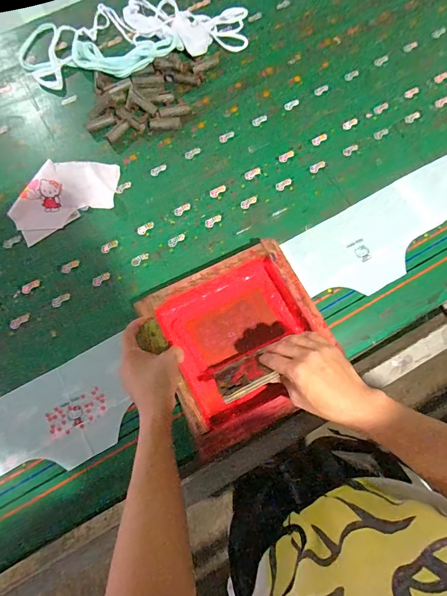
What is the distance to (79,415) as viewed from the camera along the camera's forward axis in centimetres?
54.7

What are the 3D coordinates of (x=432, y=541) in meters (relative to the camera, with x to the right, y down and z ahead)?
(0.174, 0.203, 0.290)

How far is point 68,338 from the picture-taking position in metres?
0.584

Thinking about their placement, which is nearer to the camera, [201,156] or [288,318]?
[288,318]

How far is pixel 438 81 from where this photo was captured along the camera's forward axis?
2.277ft

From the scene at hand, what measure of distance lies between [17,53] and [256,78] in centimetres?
52.5

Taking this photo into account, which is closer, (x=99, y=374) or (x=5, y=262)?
(x=99, y=374)

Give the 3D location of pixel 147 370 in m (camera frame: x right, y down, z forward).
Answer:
(-0.098, 0.093, 0.448)

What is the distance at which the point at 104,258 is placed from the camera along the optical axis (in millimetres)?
620

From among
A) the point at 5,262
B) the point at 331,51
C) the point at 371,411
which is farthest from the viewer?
the point at 331,51

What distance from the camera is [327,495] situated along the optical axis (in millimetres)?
425

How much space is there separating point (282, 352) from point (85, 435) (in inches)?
13.29

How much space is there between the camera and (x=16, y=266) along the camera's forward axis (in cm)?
62.3

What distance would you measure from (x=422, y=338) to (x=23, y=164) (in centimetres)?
80.6

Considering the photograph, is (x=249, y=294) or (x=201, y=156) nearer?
(x=249, y=294)

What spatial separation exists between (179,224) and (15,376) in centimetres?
37.8

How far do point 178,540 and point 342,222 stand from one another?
0.538 meters

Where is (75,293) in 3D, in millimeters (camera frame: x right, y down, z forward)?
(-260, -9, 607)

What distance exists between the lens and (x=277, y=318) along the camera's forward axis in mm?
575

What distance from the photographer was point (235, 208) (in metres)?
0.638

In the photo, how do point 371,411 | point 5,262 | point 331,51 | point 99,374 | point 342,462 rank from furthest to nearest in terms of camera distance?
1. point 331,51
2. point 5,262
3. point 99,374
4. point 342,462
5. point 371,411

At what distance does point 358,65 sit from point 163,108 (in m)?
0.420

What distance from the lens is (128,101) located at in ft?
2.241
